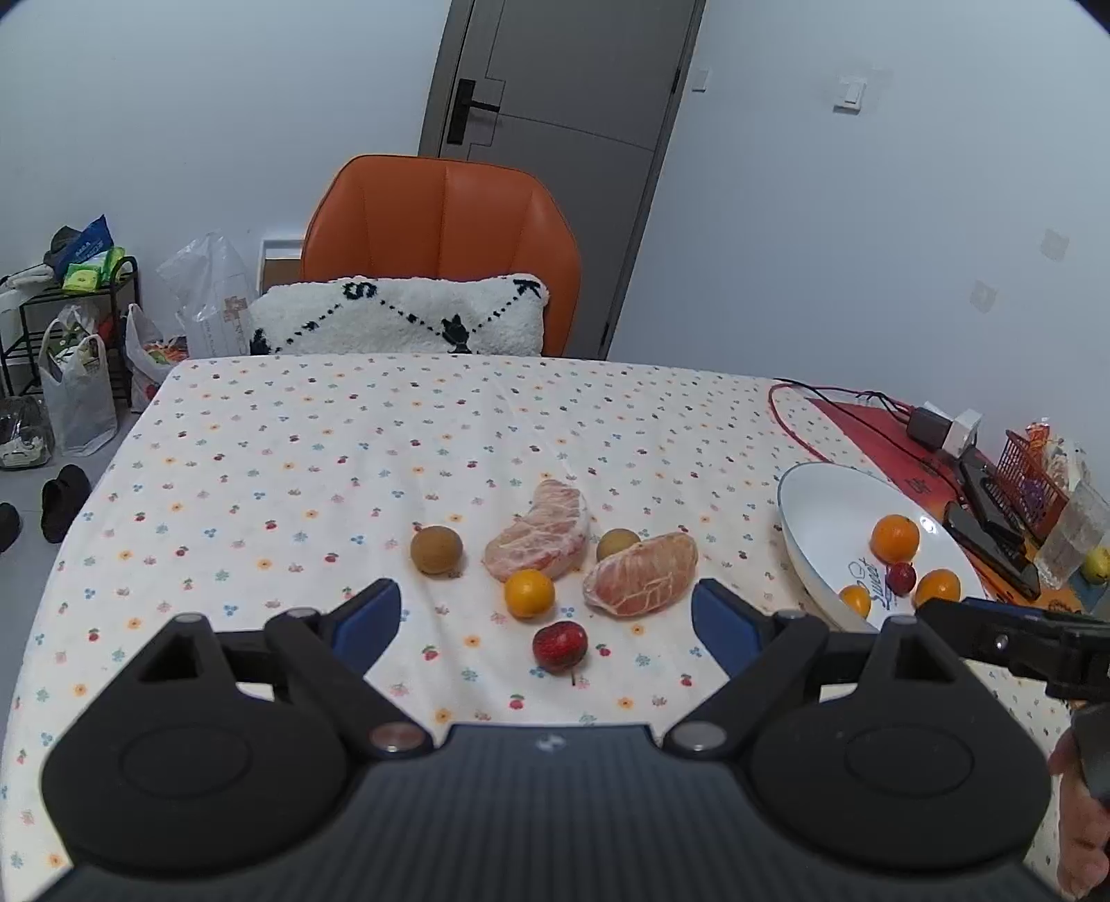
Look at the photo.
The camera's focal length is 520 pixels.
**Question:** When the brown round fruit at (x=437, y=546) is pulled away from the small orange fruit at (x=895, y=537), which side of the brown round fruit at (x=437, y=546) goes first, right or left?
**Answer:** left

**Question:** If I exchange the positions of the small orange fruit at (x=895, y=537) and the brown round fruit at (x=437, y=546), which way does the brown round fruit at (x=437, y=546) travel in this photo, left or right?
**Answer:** right

